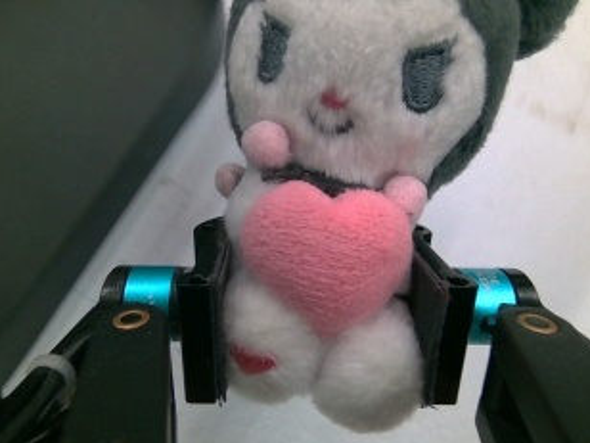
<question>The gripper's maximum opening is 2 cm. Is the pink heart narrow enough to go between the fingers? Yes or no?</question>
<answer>no</answer>
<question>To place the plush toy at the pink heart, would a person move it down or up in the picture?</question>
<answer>down</answer>
